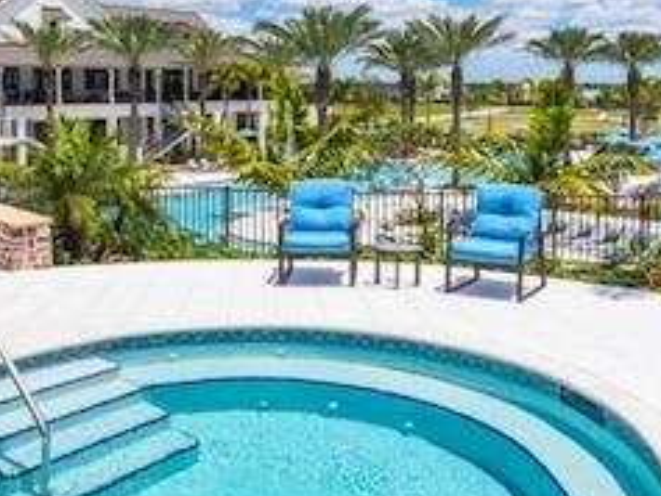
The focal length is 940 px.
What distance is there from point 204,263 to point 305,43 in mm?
26037

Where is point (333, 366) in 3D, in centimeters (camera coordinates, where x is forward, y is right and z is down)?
(809, 3, 103)

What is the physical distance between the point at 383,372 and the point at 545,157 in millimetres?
6077

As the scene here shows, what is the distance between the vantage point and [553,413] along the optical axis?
6809 mm

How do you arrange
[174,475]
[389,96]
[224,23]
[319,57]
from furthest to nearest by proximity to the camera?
[389,96] → [224,23] → [319,57] → [174,475]

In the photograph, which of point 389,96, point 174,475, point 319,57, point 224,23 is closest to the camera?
point 174,475

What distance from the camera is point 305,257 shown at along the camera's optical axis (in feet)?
36.1

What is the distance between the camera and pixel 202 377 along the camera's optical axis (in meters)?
7.74

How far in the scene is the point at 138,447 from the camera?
6.43 m

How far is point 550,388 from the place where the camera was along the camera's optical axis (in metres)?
7.02

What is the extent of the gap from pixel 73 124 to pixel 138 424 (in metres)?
6.81

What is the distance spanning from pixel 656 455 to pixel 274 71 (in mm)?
34898

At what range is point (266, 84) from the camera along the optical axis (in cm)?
4475

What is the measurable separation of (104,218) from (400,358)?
5328 mm

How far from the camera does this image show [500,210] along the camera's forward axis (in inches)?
427

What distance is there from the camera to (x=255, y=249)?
13324 millimetres

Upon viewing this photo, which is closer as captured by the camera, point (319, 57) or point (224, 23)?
point (319, 57)

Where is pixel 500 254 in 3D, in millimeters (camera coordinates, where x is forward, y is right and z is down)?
(9798, 1774, 83)

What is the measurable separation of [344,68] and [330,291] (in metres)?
28.8

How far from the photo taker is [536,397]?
710cm

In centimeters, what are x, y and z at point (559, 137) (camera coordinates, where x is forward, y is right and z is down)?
(1279, 309, -147)

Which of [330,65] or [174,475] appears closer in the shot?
[174,475]
